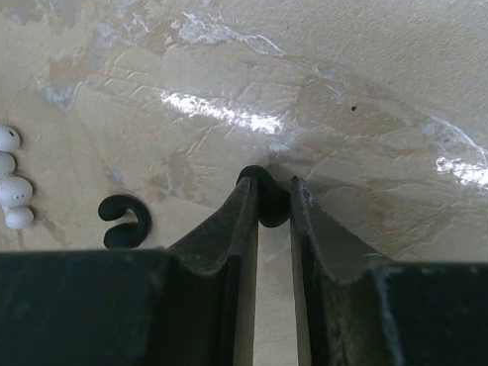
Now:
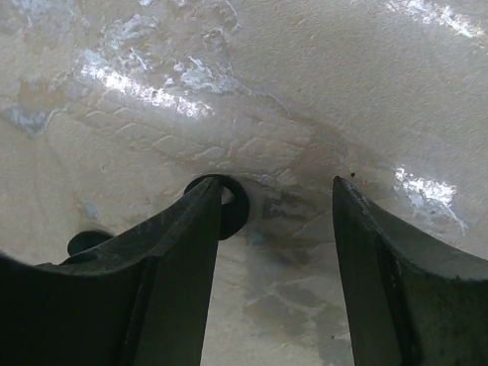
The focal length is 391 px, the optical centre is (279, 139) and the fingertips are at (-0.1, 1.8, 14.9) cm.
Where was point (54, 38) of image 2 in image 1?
[72, 17]
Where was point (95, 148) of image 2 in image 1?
[114, 115]
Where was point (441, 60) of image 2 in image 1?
out of view
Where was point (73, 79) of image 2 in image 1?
[90, 52]
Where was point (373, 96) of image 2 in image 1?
[362, 21]
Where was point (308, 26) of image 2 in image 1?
out of view
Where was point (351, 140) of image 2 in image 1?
[347, 72]
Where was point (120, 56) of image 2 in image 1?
[125, 24]
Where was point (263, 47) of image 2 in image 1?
out of view
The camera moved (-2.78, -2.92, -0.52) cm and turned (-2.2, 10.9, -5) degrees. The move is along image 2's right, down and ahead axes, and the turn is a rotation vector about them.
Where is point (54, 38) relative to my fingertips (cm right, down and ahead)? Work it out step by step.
Match in image 1: (72, 17)
Lens distortion: small
Without the rotation = (72, 17) rotated by (2.2, -10.9, 5) degrees = (-25, -41)
Parallax in x = -25 - 54 = -79 px
Pixels from centre = -25 - 279 = -304 px
Depth = (focal length * move right - pixels from centre * move ahead) / parallax = (391 * (-2.78) - (-304) * (-0.52)) / (-79) = (-1086.98 - 158.08) / (-79) = -1245.06 / (-79) = 15.8 cm
Right of the camera: about -9.2 cm
Down from the camera: about -4.2 cm
From the fingertips = (right, down, depth) - fingertips = (-9.2, -4.2, 15.8) - (-0.1, 1.8, 14.9) = (-9.1, -6.0, 0.9) cm
Between the fingers? no
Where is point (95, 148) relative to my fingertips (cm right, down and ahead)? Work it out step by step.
Match in image 1: (114, 115)
Lens distortion: small
Without the rotation = (114, 115) rotated by (2.2, -10.9, 5) degrees = (20, 77)
Parallax in x = 20 - 95 = -75 px
Pixels from centre = 20 - 279 = -259 px
Depth = (focal length * move right - pixels from centre * move ahead) / parallax = (391 * (-2.78) - (-259) * (-0.52)) / (-75) = (-1086.98 - 134.68) / (-75) = -1221.66 / (-75) = 16.3 cm
Right of the camera = (x - centre x) * depth / focal length = (95 - 279) * 16.3 / 391 = -7.7 cm
Down from the camera = (y - centre y) * depth / focal length = (148 - 139) * 16.3 / 391 = 0.4 cm
From the fingertips = (right, down, depth) - fingertips = (-7.7, 0.4, 16.3) - (-0.1, 1.8, 14.9) = (-7.6, -1.4, 1.4) cm
Between the fingers? no
